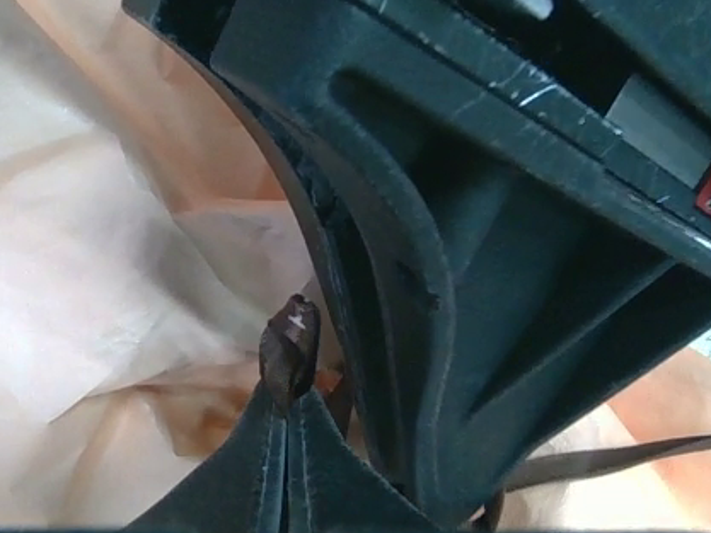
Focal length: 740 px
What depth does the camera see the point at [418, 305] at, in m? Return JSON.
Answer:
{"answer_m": 0.110}
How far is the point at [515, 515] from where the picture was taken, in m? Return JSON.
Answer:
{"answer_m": 0.169}
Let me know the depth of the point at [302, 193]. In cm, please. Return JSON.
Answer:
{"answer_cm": 12.7}
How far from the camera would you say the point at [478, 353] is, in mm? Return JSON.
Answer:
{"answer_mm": 125}
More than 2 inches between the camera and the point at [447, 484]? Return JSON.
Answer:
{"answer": true}
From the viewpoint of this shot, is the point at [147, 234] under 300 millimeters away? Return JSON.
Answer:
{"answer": true}
